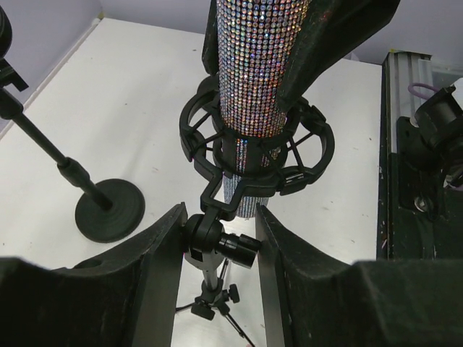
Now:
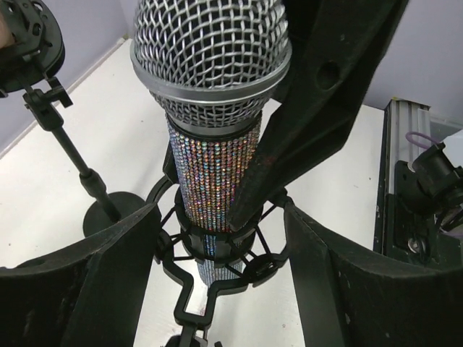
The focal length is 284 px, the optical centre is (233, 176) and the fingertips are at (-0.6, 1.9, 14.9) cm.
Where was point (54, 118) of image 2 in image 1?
[10, 104]
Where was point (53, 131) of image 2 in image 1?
[14, 118]
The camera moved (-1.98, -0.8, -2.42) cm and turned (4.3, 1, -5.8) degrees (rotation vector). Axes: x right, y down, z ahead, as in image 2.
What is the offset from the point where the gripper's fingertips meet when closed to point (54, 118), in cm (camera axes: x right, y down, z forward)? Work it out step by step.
Same point in image 1: (10, 104)
Lens distortion: small
Without the rotation = (10, 104) rotated by (-4.3, -1, 5.8) degrees = (14, 103)
Parallax in x = 14 - 54 = -40 px
Pixels from centre = 14 - 233 = -219 px
Depth = (focal length * move right - pixels from centre * move ahead) / parallax = (284 * (-1.98) - (-219) * (-2.42)) / (-40) = (-562.32 - 529.98) / (-40) = -1092.3 / (-40) = 27.3 cm
Right of the camera: about -17.4 cm
Down from the camera: about -5.6 cm
Offset = (right, down, depth) - fingertips = (-17.4, -5.6, 27.3) - (-0.6, 1.9, 14.9) = (-16.8, -7.5, 12.4) cm
Between the fingers? no
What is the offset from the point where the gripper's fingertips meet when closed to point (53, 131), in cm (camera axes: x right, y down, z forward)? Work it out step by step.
Same point in image 1: (14, 118)
Lens distortion: small
Without the rotation = (14, 118) rotated by (-4.3, -1, 5.8) degrees = (15, 117)
Parallax in x = 15 - 53 = -38 px
Pixels from centre = 15 - 233 = -218 px
Depth = (focal length * move right - pixels from centre * move ahead) / parallax = (284 * (-1.98) - (-218) * (-2.42)) / (-38) = (-562.32 - 527.56) / (-38) = -1089.88 / (-38) = 28.7 cm
Right of the camera: about -18.4 cm
Down from the camera: about -4.7 cm
Offset = (right, down, depth) - fingertips = (-18.4, -4.7, 28.7) - (-0.6, 1.9, 14.9) = (-17.8, -6.6, 13.8) cm
Between the fingers? no
